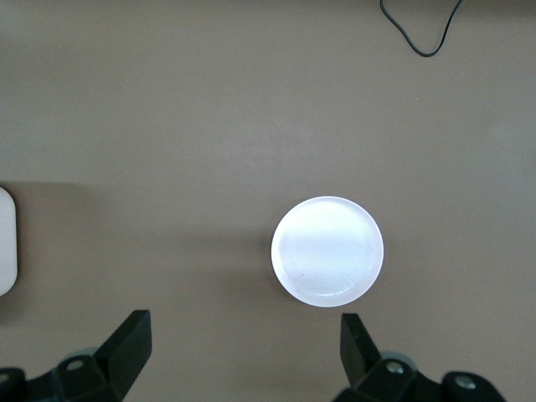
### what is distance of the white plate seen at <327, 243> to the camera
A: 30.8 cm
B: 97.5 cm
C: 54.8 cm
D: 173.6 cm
C: 54.8 cm

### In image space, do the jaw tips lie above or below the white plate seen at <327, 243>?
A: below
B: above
A: below

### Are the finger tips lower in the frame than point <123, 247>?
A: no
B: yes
B: yes

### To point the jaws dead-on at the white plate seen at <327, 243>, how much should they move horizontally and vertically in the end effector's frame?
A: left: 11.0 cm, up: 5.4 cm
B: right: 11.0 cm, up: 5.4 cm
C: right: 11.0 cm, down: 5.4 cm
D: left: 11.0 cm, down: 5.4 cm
C: right: 11.0 cm, down: 5.4 cm

